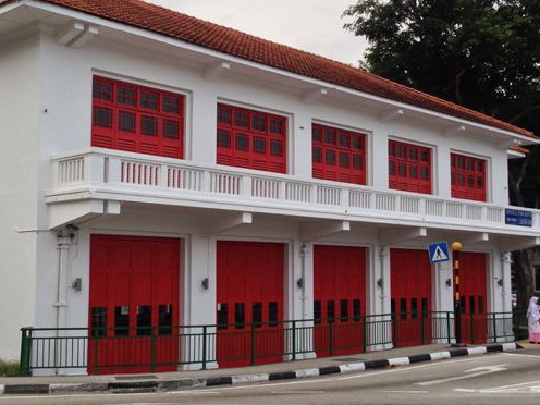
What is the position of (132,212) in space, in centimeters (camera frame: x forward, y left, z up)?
(1642, 327, -25)

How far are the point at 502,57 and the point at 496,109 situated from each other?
11.3ft

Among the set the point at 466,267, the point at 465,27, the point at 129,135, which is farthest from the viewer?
the point at 465,27

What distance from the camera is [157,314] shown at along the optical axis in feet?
56.5

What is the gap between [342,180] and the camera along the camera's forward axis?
22.4 meters

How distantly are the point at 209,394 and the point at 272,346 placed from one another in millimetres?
4943

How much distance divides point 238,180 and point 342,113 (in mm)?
6390

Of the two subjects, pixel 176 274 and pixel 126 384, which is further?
pixel 176 274

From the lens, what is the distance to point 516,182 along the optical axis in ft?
116

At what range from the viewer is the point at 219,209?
654 inches

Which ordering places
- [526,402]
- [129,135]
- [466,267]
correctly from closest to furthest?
[526,402]
[129,135]
[466,267]

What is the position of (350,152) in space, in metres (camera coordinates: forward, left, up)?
(22.85, -2.61, 1.62)

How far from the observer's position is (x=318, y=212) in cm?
1899

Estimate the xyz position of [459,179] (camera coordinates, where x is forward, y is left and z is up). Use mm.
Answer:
(27080, -7287, 898)

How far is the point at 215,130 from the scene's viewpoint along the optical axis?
60.9 ft

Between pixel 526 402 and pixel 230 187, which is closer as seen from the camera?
pixel 526 402

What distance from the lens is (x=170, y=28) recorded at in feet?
58.8

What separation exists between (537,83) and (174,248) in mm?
25514

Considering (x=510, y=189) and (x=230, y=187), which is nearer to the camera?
(x=230, y=187)

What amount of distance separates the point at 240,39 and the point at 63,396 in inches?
562

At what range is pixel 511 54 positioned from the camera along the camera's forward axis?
34774 millimetres

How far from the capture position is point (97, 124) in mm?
16508

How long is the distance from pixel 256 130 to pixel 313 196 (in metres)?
2.63
